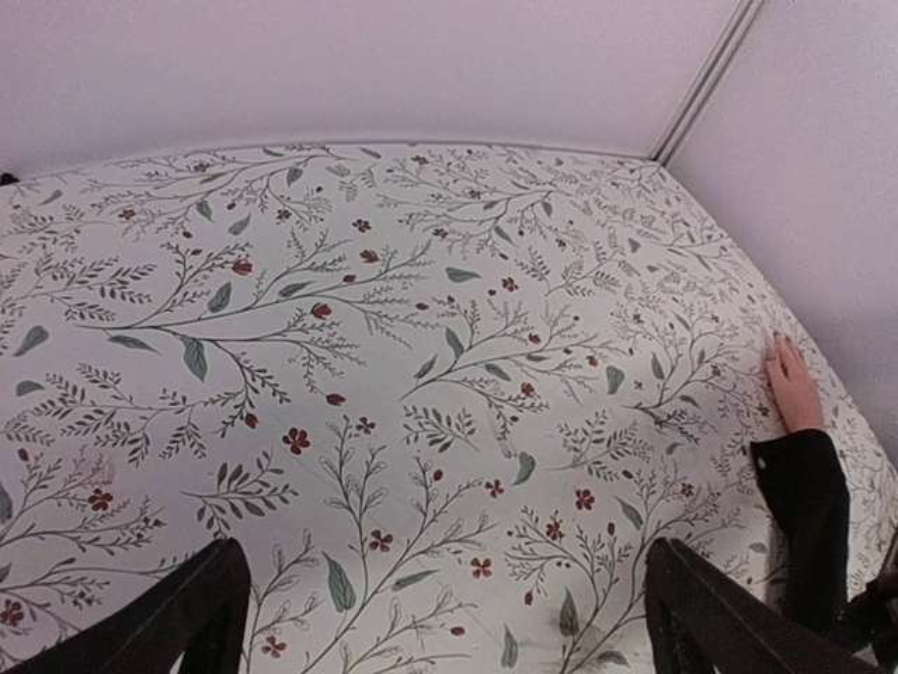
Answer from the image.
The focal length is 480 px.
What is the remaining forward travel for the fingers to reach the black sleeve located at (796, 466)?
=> Around 21.2 centimetres to go.
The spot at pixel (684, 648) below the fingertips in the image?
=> Yes.
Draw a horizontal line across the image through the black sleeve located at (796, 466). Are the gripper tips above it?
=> No.
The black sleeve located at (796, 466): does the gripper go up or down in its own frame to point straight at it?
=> Shift down.
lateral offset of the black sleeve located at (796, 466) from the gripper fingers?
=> I'd say 34.1 centimetres to the right.
